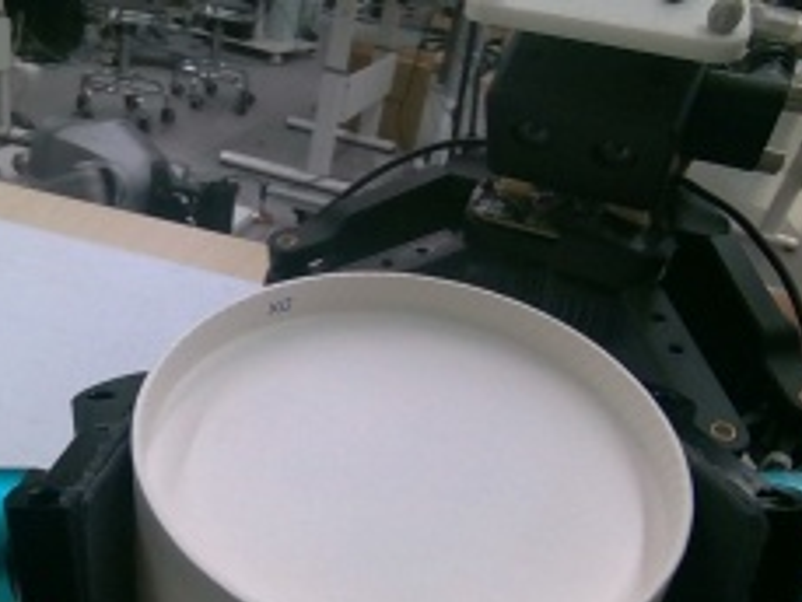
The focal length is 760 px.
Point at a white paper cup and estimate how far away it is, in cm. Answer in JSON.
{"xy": [411, 467], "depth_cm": 8.5}
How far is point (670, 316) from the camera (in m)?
0.168
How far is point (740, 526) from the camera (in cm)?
7.7
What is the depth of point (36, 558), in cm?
7.6
